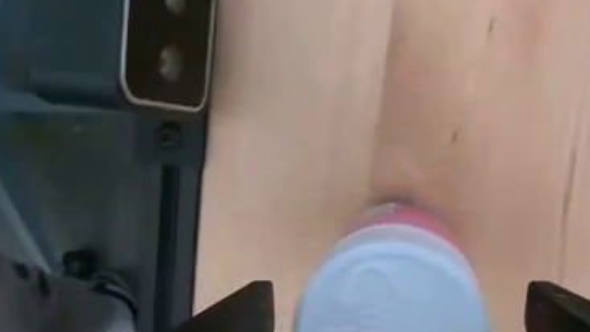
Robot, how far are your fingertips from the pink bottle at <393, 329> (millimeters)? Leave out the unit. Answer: 18
